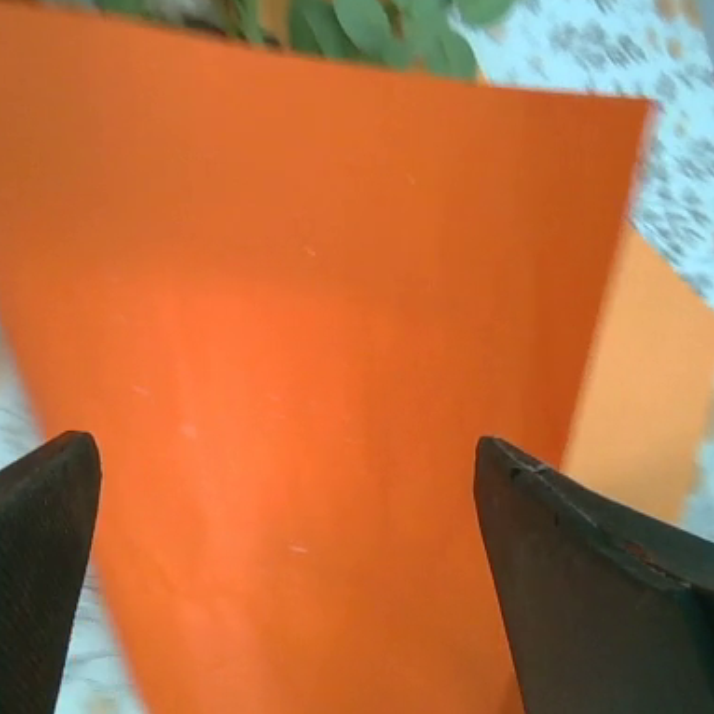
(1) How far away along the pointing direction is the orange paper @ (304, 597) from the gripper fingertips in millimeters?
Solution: around 45 millimetres
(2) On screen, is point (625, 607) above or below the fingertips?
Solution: below
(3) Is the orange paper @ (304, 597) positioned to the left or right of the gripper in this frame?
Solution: right
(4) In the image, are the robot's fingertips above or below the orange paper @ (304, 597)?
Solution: above
